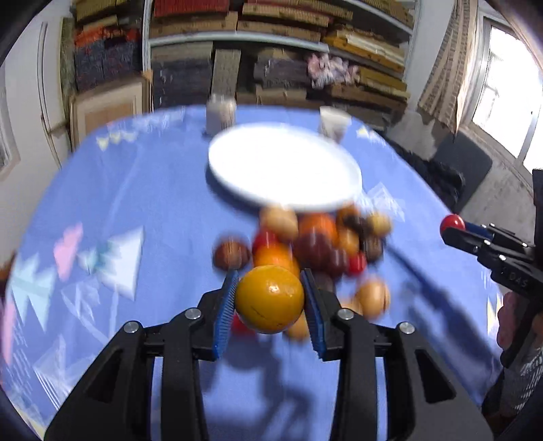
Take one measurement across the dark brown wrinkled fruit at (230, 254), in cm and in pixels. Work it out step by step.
Actual span: about 3.8 cm
Opposite edges: (213, 254), (250, 254)
Span in pixels = 250 - 213 = 37 px
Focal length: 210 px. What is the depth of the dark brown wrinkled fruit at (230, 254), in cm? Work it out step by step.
Depth = focal length * actual span / span in pixels = 210 * 3.8 / 37 = 21.6 cm
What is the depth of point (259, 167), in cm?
34.2
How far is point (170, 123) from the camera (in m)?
0.453
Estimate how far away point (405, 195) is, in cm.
36.2
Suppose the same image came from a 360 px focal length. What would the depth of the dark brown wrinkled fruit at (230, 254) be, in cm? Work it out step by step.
Depth = focal length * actual span / span in pixels = 360 * 3.8 / 37 = 37.0 cm
